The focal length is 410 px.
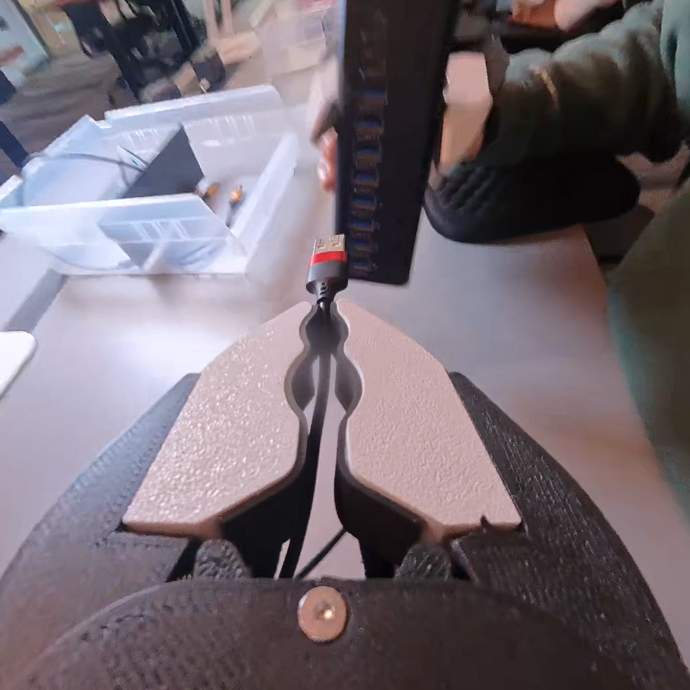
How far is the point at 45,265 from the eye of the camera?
0.515m

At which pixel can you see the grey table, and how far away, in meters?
[496,349], 0.307 meters

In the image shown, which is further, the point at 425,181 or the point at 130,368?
the point at 130,368

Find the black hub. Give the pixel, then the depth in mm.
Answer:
(391,102), 191 mm

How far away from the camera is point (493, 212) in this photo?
0.370m

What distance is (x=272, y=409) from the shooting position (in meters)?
0.085

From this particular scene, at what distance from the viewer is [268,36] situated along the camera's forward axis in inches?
31.85

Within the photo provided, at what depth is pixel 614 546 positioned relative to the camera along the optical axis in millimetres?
64

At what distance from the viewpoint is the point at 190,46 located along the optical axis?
357.6 cm

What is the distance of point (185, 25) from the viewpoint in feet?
11.295

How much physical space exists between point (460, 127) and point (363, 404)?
0.170m

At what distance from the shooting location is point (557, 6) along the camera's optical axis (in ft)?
2.763

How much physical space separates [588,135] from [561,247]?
0.384 ft

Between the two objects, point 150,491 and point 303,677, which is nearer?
point 303,677

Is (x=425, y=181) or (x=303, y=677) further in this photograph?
(x=425, y=181)

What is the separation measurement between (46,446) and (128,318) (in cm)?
14.2

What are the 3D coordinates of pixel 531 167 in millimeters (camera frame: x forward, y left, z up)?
(405, -182, 175)

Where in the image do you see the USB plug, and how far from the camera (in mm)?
(327,258), 146 mm

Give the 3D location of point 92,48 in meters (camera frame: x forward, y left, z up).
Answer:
(2.964, 1.939, 2.266)

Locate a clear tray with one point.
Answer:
[60,212]
